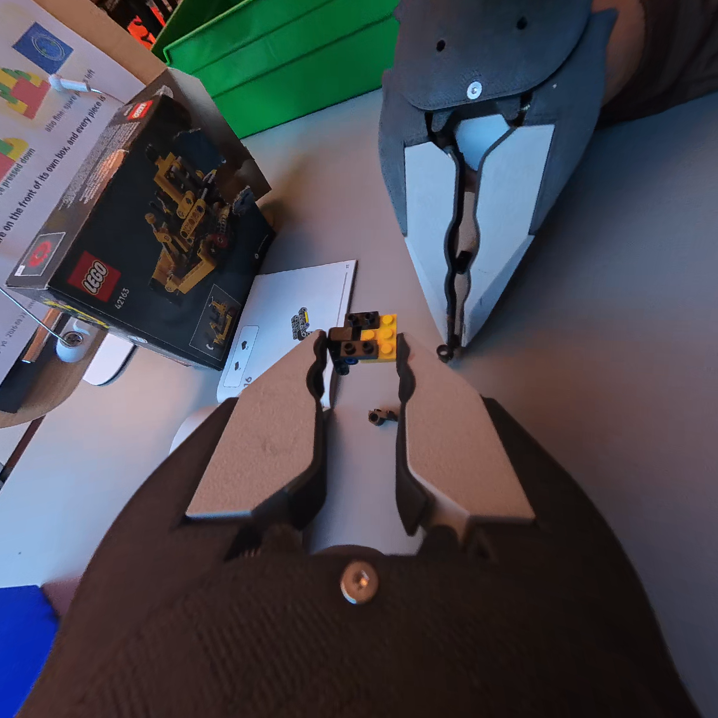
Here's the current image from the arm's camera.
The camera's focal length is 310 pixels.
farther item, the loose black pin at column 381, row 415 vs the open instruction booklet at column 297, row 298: the open instruction booklet
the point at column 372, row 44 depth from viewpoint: 29.1 centimeters
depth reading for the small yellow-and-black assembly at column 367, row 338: 13.9 centimeters
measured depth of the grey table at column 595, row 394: 15.2 centimeters
